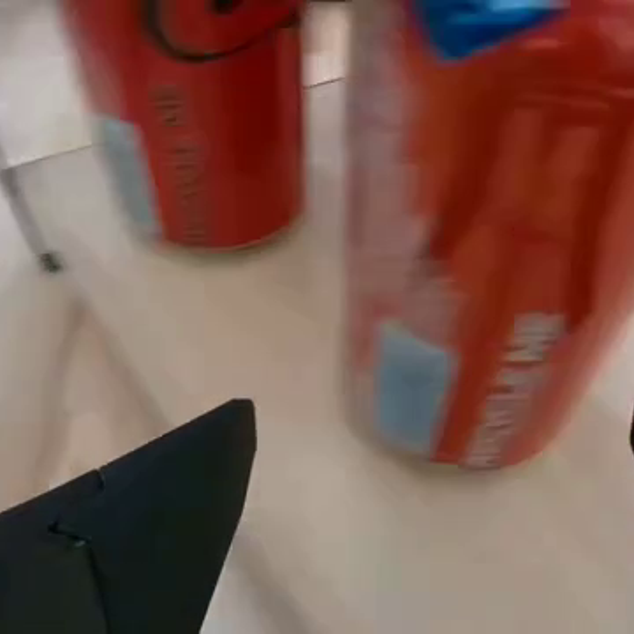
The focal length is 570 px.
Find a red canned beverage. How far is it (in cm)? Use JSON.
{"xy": [187, 60], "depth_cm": 14.1}
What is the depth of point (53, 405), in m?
0.20
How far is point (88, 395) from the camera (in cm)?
20.4
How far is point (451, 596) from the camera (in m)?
0.13
